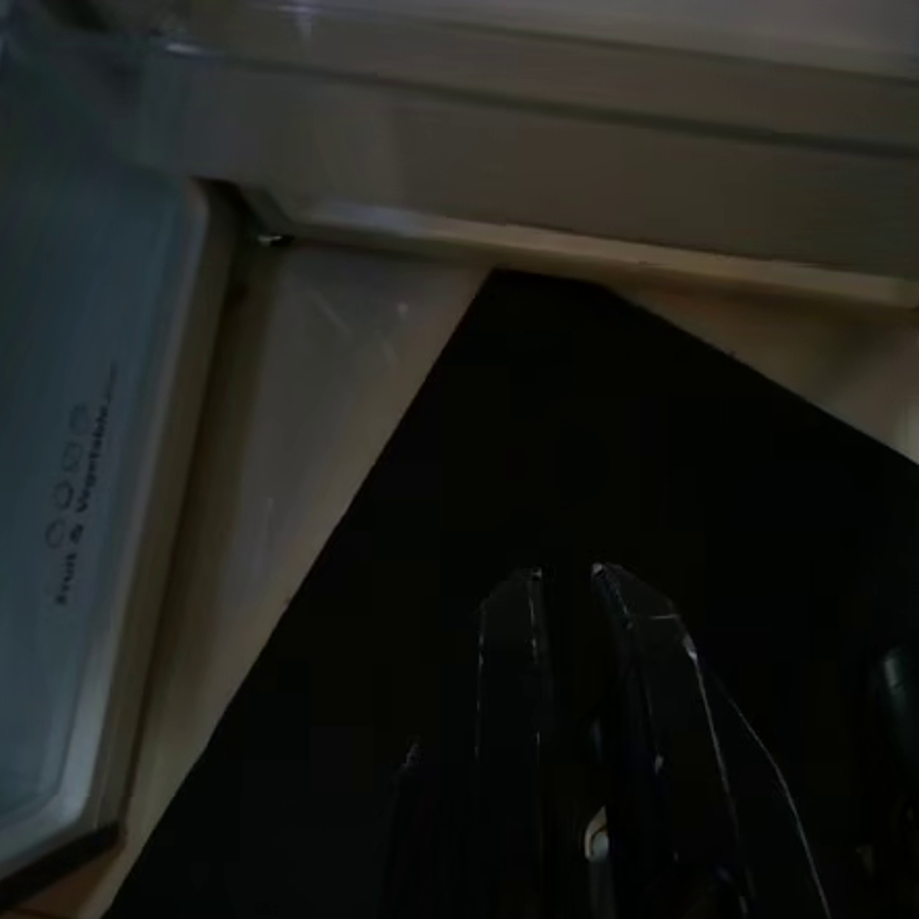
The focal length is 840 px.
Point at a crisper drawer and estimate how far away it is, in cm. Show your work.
Position in the image: (23, 496)
Endpoints: (35, 71), (35, 859)
Apparent size = 859 - 71 = 788 px
Actual size ~ 47.2 cm
Distance = focal length * actual size / apparent size = 840 * 47.2 / 788 = 50.3 cm
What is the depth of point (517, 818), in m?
0.067
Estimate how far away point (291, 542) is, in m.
0.700
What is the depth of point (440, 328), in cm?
71.5
